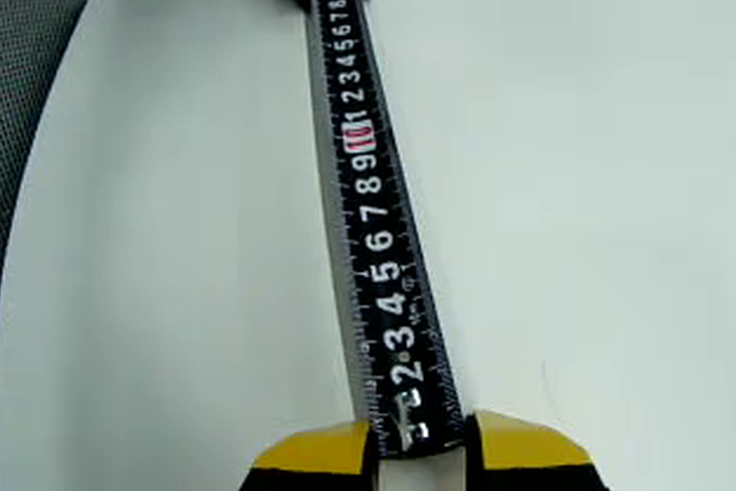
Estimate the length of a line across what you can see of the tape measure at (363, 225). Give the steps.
True span ≈ 2.5 cm
Endpoints: (331, 233), (409, 214)
Apparent span = √((409 − 331)² + (233 − 214)²) = 80 px
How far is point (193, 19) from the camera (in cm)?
23.1
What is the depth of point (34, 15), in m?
0.236
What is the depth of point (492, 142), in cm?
17.7
